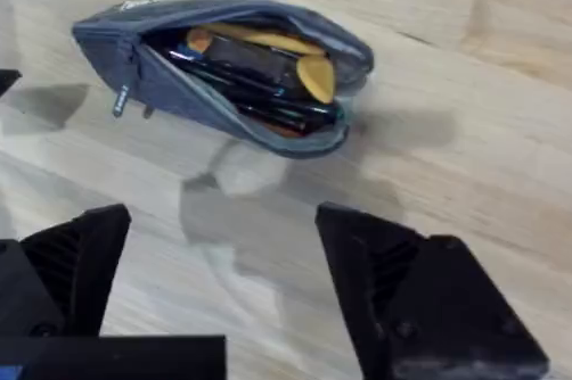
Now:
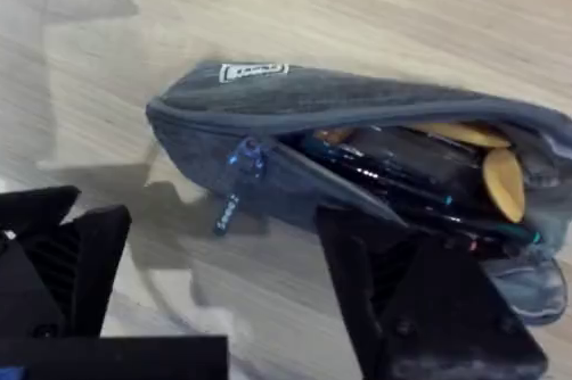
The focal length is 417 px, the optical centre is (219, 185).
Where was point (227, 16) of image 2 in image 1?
out of view
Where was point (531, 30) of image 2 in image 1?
out of view
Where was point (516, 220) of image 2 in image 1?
[325, 102]
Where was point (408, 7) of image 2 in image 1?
out of view
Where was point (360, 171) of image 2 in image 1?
[219, 72]
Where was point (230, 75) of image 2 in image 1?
[128, 6]
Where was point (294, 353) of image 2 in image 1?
[193, 219]
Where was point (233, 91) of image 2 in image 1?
[125, 14]
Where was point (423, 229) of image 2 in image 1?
[267, 113]
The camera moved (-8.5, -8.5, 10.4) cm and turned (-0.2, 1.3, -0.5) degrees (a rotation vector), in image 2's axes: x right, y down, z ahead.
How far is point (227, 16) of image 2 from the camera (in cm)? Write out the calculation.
In image 1: out of view, so can't triangulate
Depth ≈ 26.6 cm
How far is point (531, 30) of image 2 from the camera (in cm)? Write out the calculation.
In image 1: out of view, so can't triangulate
Depth ≈ 24.4 cm
